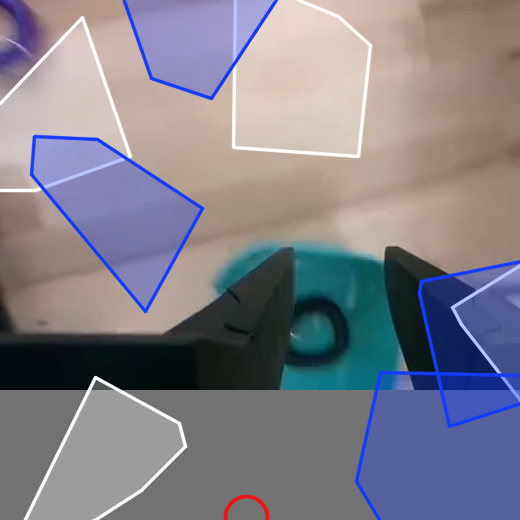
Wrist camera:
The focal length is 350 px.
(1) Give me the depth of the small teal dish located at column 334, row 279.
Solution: approximately 23.7 cm
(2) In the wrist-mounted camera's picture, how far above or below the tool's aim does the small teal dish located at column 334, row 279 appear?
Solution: 7.7 cm down
